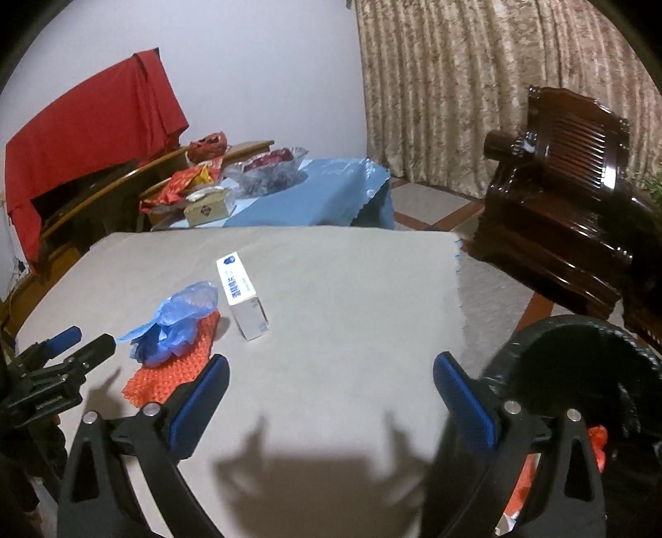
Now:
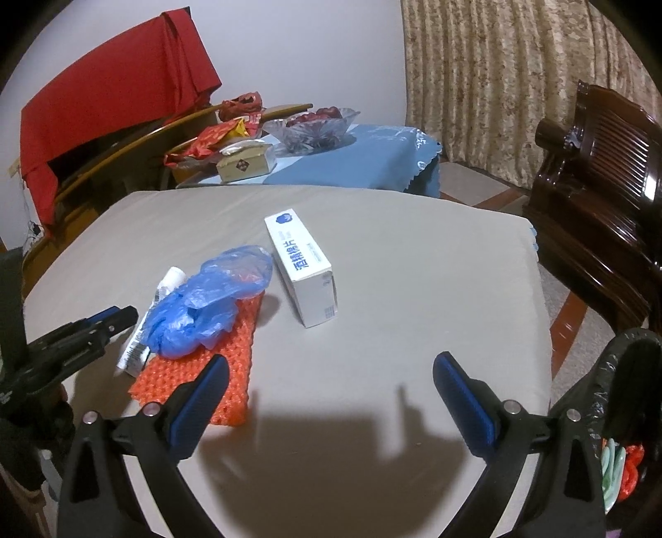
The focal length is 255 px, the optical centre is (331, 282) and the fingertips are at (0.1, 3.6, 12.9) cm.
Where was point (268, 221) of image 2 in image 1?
[219, 263]
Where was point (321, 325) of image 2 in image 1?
[258, 337]
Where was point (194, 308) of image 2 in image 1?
[166, 325]
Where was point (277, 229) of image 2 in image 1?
[223, 269]
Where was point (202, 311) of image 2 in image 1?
[172, 327]
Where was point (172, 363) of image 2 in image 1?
[153, 371]
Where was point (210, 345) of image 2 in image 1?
[179, 353]
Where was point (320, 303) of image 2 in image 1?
[254, 321]
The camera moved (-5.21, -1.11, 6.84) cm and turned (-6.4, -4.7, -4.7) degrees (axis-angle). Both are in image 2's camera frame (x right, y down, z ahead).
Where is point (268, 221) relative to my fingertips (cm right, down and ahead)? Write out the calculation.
In image 1: (219, 263)
Lens distortion: too large to triangulate
Estimated depth: about 23.3 cm
Right of the camera: about -6.0 cm
Down from the camera: about -5.8 cm
From the fingertips = (right, down, depth) - fingertips = (-6.0, -5.8, 23.3) - (0.1, 3.6, 12.9) = (-6.1, -9.4, 10.4) cm
Would closing now pinch that exact spot? no
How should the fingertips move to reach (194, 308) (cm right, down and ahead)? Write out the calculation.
In image 1: (166, 325)
Lens distortion: too large to triangulate
Estimated depth: about 15.5 cm
Right of the camera: about -9.4 cm
Down from the camera: about 1.8 cm
From the fingertips = (right, down, depth) - fingertips = (-9.4, 1.8, 15.5) - (0.1, 3.6, 12.9) = (-9.5, -1.8, 2.6) cm
Would closing now pinch that exact spot? no
